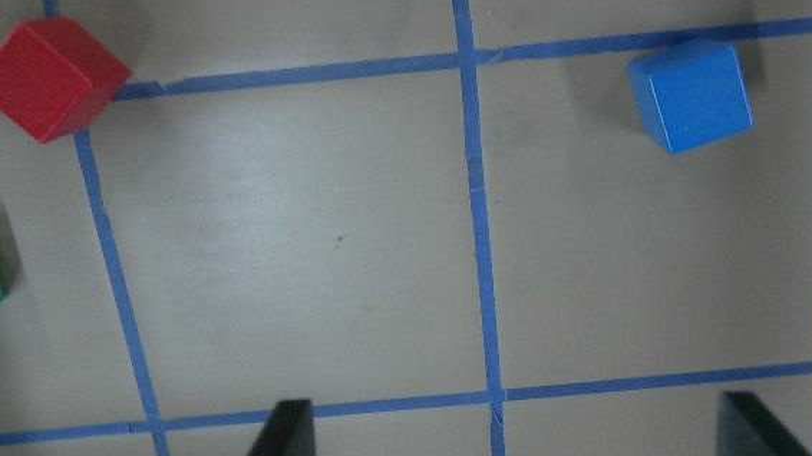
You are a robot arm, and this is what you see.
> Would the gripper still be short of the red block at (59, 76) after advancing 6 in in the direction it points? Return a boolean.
true
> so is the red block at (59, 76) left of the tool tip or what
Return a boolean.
true
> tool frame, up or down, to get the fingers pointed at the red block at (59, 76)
up
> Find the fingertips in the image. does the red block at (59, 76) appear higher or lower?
higher
